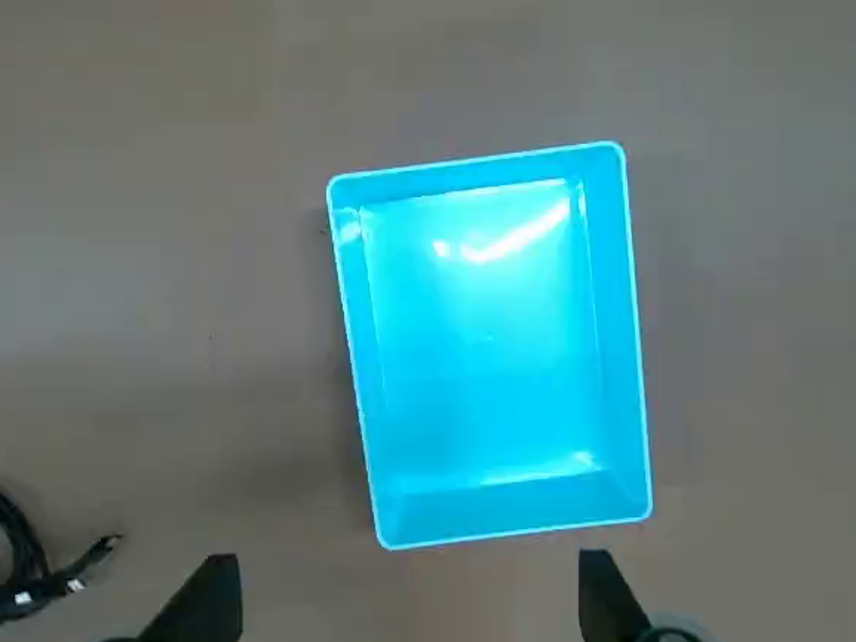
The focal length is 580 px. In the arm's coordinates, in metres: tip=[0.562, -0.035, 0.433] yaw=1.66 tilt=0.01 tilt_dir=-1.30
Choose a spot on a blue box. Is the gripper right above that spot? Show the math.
Blue box: pixel (485, 269)
Going straight down, the gripper lands at: (445, 358)
Gap right in the picture ≈ 0.040 m
Gap up in the picture ≈ 0.089 m
Picture right, in the arm's axes = (cos(yaw), sin(yaw)) = (cos(1.66), sin(1.66)) = (-0.089, 0.996)
Picture up, in the arm's axes = (-sin(yaw), cos(yaw)) = (-0.996, -0.089)
Move = gap right · picture right + gap up · picture up = 0.040 · (-0.089, 0.996) + 0.089 · (-0.996, -0.089) = (-0.092, 0.032) m
Goal = tip + move = (0.562, -0.035) + (-0.092, 0.032) = (0.470, -0.003) m
Length of the move = √((-0.092)² + 0.032²) = 0.097 m
Lined up (within 0.02 m)? 0.097 ≥ 0.02, so no
